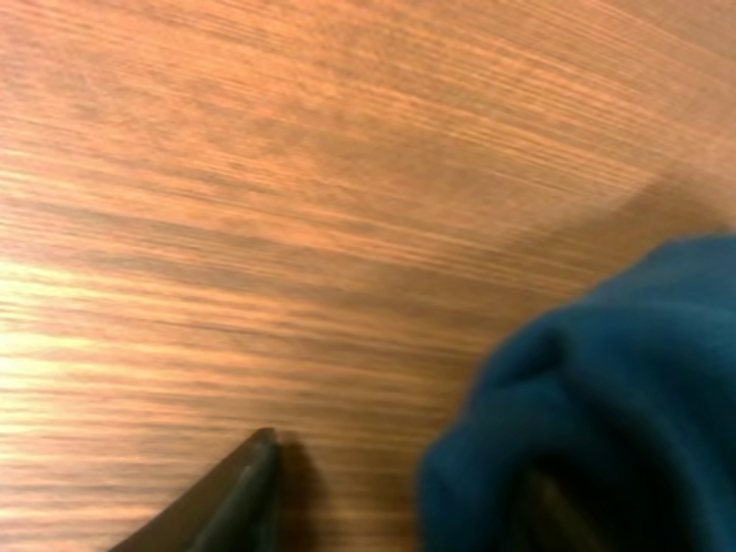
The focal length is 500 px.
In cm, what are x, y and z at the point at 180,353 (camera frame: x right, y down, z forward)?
(-3.9, 1.6, 10.6)

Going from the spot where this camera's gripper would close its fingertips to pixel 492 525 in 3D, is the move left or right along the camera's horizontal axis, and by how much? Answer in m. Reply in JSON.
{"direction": "right", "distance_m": 0.021}

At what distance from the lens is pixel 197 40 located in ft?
0.426

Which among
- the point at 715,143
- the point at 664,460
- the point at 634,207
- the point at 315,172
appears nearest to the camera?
the point at 664,460

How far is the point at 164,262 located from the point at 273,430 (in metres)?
0.044

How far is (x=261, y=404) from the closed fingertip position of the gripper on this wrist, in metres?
0.031

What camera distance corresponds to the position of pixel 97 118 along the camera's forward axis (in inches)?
4.59

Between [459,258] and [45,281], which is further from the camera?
[459,258]

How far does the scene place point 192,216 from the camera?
0.379ft

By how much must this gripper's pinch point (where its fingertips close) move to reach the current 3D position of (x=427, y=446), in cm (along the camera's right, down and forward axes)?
(0.9, 0.5, 1.8)

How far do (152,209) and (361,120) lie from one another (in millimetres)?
58

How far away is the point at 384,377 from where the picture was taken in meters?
0.116

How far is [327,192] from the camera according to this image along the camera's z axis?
4.98 inches

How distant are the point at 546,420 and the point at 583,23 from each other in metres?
0.146

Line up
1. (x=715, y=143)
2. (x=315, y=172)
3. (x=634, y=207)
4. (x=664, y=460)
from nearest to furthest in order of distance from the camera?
(x=664, y=460) < (x=315, y=172) < (x=634, y=207) < (x=715, y=143)

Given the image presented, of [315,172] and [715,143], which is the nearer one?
[315,172]

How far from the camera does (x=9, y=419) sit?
9.5 cm

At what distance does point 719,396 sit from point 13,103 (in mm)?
160

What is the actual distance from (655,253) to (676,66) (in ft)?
0.288

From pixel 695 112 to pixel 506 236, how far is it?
0.106 m

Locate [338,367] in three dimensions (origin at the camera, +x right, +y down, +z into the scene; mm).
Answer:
(-7, 21, 114)

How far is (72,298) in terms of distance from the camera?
4.09 inches

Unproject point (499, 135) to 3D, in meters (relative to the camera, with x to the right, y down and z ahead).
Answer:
(0.040, -0.042, 0.148)

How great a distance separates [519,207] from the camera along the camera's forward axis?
142 mm

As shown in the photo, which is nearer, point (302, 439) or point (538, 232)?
point (302, 439)

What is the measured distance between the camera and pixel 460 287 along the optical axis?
129 mm

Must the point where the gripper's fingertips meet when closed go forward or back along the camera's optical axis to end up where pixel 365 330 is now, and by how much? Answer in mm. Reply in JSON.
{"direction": "forward", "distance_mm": 23}
